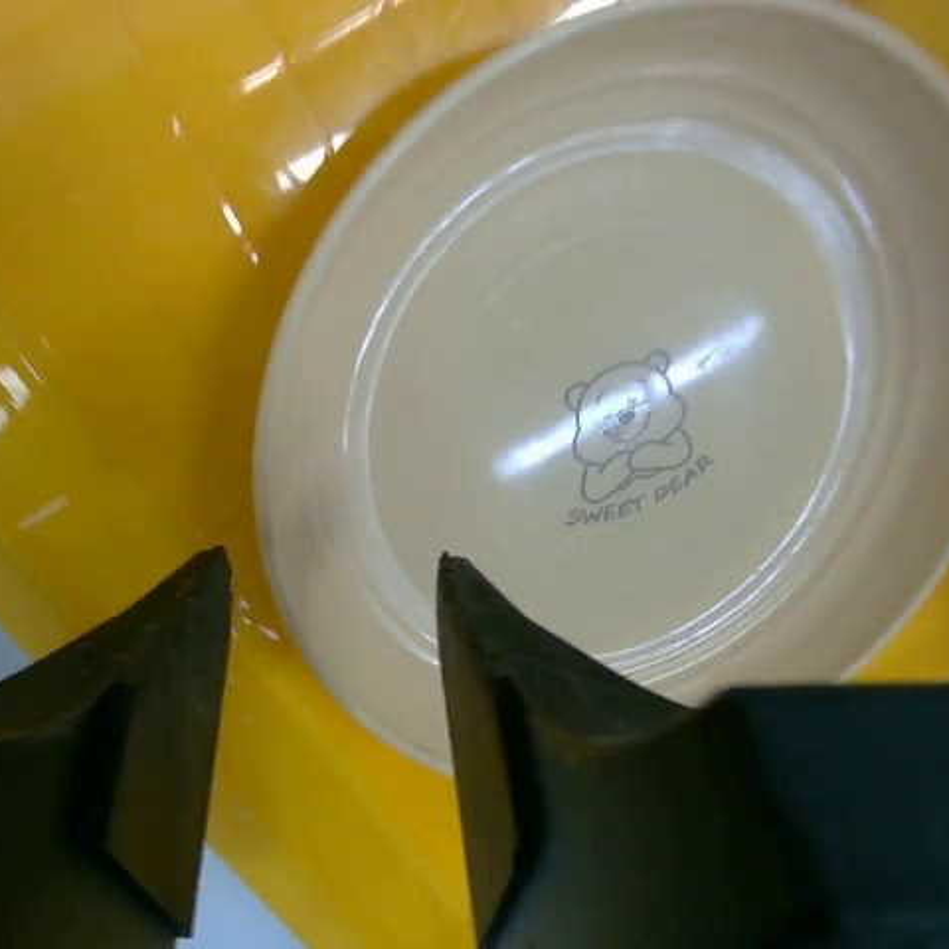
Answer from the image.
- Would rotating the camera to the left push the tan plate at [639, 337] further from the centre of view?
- yes
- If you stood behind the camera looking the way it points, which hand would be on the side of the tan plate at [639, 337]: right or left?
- right
